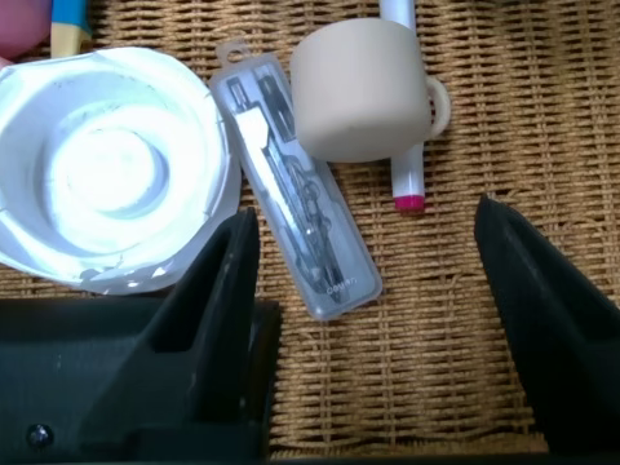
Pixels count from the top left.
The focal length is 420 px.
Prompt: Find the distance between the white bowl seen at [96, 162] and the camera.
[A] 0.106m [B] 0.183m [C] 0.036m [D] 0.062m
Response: [B] 0.183m

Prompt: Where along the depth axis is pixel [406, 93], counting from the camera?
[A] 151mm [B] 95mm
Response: [A] 151mm

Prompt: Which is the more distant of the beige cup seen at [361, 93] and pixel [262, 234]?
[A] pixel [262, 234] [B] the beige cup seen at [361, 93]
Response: [A] pixel [262, 234]

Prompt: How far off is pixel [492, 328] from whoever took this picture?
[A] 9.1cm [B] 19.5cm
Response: [B] 19.5cm

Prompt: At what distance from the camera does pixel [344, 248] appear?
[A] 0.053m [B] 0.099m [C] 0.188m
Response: [C] 0.188m

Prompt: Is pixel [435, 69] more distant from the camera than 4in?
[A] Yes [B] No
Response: [A] Yes

